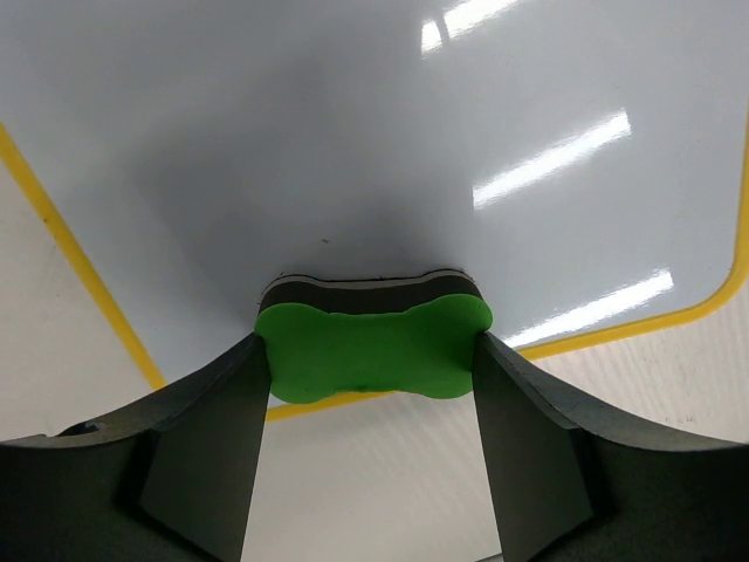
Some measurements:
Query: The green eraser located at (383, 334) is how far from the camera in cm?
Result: 13.9 cm.
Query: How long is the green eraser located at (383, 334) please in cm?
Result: My estimate is 6.5 cm.
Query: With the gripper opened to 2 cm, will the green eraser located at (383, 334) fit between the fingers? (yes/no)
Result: No.
